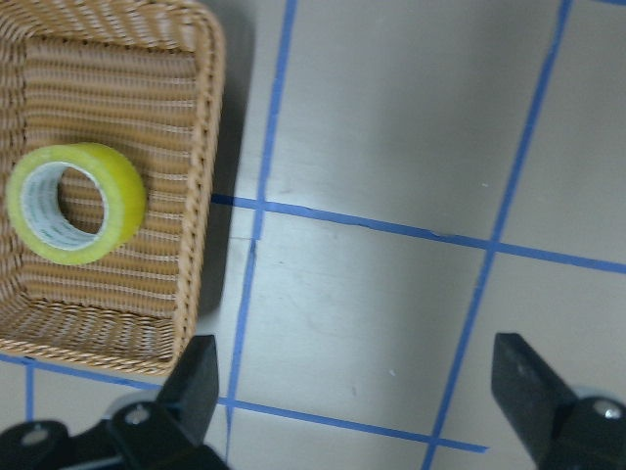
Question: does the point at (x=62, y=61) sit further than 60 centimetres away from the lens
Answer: no

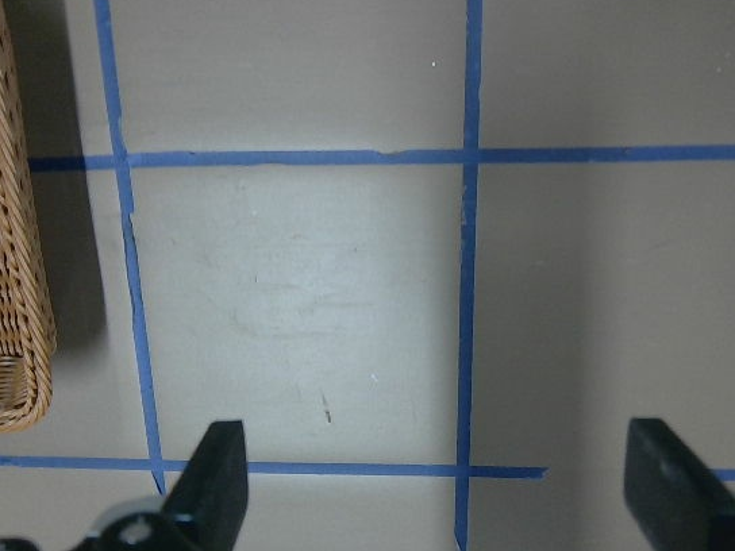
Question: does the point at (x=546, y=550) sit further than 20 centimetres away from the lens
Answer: yes

